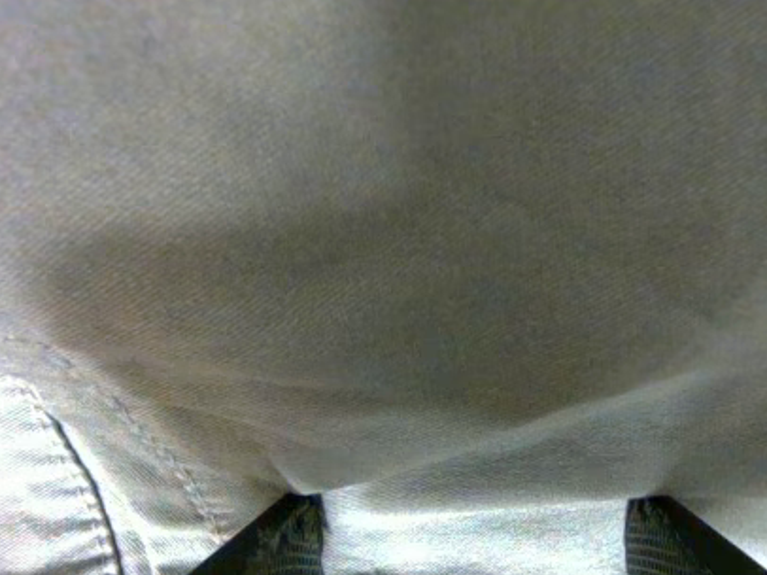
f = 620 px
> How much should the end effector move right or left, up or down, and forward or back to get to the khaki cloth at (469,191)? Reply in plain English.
The khaki cloth at (469,191) is 0.0 cm to the right, 5.0 cm up and 0.9 cm forward.
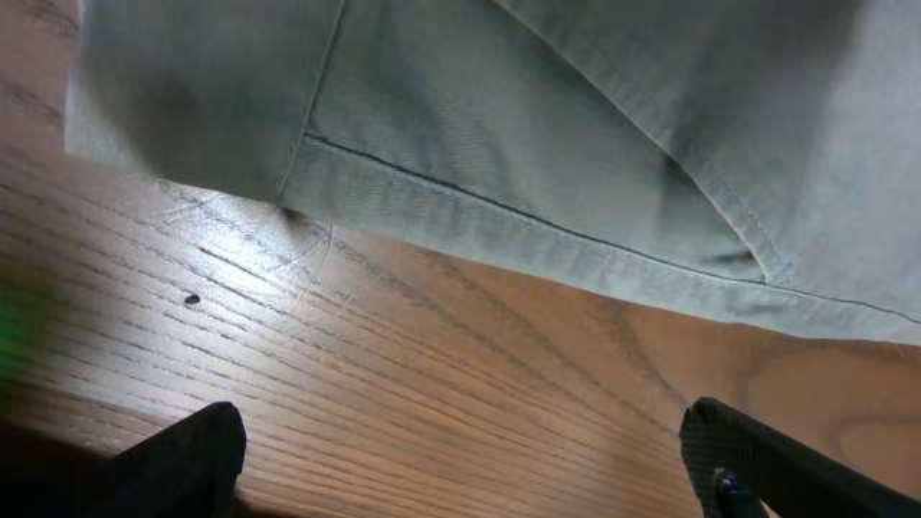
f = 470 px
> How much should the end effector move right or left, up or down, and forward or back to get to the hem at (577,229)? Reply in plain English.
The hem at (577,229) is 3.3 cm to the right, 2.1 cm up and 5.4 cm forward.
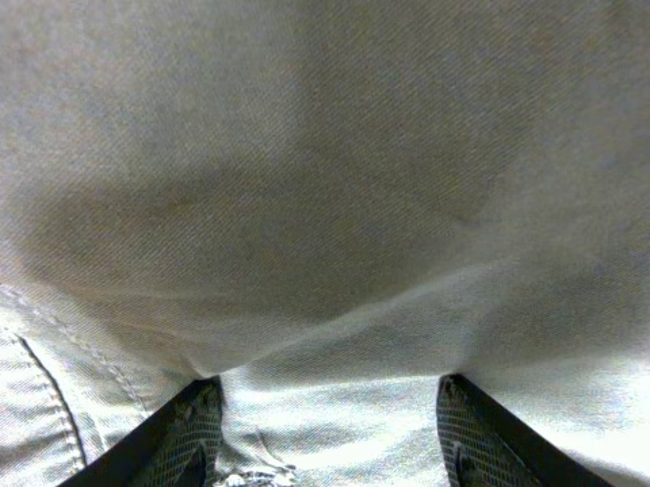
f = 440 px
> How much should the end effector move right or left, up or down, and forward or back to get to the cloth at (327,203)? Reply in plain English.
The cloth at (327,203) is 0.0 cm to the right, 4.3 cm up and 0.7 cm forward.
